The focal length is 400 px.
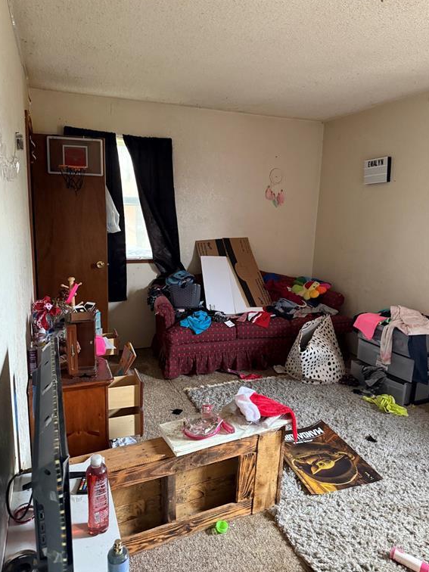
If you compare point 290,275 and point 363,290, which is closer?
point 363,290

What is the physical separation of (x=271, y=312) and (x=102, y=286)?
64.7 inches

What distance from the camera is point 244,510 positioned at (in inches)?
77.6

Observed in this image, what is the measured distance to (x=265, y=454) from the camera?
6.30 ft

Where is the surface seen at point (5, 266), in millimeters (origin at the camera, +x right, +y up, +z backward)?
(-734, 68, -1410)

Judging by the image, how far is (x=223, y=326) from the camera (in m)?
3.66

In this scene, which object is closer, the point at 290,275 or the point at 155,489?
the point at 155,489

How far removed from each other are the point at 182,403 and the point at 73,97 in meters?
2.86

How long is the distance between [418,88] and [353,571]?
3.38 m

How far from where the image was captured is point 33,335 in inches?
87.8

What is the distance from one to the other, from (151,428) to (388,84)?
3.13m

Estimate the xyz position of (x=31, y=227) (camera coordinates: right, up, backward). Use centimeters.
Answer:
(-142, 45, -310)

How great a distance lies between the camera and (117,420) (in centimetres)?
207

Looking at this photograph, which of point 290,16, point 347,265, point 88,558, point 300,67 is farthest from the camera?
point 347,265

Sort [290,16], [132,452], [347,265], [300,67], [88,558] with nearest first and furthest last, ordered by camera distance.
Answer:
[88,558] < [132,452] < [290,16] < [300,67] < [347,265]

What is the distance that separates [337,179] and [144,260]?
2275 millimetres

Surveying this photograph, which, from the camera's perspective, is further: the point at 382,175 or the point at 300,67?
the point at 382,175

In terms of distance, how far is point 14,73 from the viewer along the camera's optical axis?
6.89 feet

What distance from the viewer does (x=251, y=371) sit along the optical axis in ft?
12.3

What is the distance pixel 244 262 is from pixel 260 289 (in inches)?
14.2

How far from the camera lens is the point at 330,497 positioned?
213 centimetres

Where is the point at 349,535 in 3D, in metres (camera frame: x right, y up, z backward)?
(0.63, -1.17, -1.88)

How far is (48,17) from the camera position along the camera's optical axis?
2133 mm
